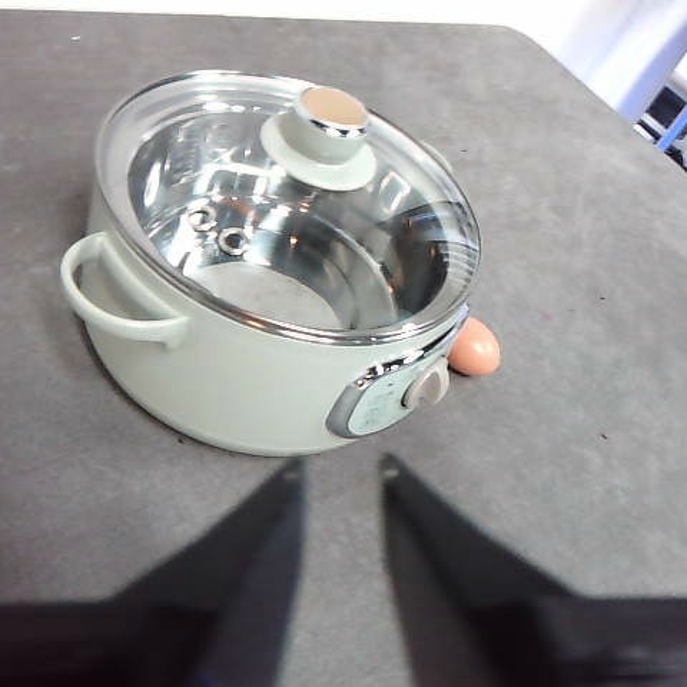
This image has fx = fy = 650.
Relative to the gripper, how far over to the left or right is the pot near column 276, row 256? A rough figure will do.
left by 5 cm
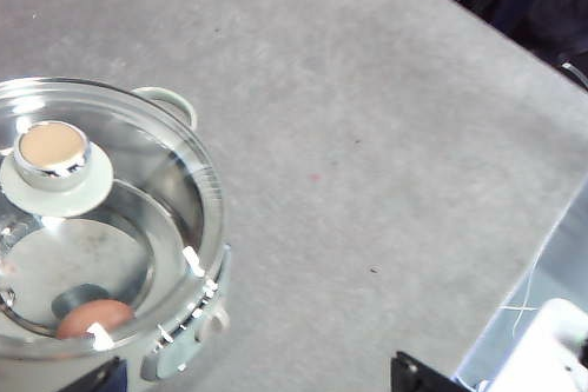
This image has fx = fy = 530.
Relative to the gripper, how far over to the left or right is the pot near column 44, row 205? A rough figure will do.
left by 14 cm
